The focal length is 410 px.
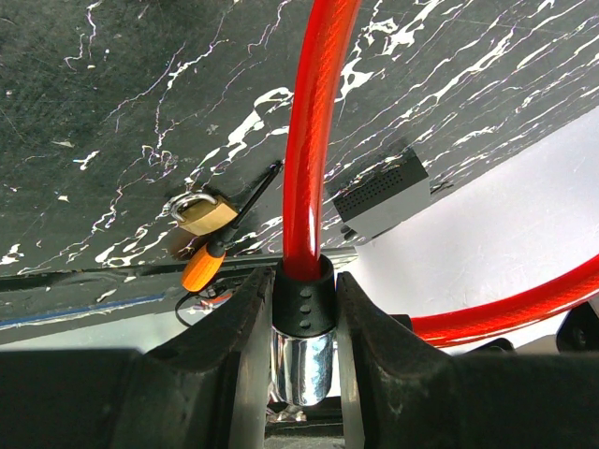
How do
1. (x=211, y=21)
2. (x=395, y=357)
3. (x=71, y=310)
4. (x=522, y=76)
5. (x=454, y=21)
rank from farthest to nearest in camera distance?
(x=71, y=310) > (x=522, y=76) > (x=454, y=21) > (x=211, y=21) > (x=395, y=357)

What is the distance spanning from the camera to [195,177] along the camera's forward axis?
10.18 inches

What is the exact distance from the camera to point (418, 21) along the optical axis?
8.31 inches

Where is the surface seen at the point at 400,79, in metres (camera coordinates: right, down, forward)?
(0.064, -0.093, 0.257)

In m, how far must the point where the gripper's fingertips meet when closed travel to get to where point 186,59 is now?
0.101

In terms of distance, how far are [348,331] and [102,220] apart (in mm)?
219

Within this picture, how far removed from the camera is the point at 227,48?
0.171 m

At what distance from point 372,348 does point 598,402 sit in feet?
0.152

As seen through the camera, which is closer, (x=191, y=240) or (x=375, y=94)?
(x=375, y=94)

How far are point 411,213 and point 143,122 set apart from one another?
39.8cm

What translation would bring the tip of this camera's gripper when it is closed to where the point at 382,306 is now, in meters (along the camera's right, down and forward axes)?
(0.161, 0.141, 0.637)

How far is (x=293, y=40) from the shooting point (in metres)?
0.184

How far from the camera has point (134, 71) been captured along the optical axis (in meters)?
0.162

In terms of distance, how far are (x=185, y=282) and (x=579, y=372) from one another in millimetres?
389

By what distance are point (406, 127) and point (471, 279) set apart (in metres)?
0.454

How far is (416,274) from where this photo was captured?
2.454ft

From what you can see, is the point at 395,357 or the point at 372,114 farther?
the point at 372,114

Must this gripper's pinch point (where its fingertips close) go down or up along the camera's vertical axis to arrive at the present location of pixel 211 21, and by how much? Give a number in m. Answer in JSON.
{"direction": "up", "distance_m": 0.097}

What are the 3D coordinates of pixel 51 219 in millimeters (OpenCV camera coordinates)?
(-141, -3, 232)

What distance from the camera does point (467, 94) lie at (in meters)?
0.328

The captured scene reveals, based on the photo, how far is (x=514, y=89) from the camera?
36.0 centimetres

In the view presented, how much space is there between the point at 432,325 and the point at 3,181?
19.8cm

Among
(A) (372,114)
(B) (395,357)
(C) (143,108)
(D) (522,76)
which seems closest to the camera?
(B) (395,357)

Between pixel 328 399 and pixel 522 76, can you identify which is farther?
pixel 522 76

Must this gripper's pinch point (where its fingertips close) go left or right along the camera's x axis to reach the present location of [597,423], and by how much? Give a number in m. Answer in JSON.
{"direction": "right", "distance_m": 0.021}

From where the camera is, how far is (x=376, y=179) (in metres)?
0.420

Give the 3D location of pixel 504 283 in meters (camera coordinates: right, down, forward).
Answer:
(0.345, 0.100, 0.666)
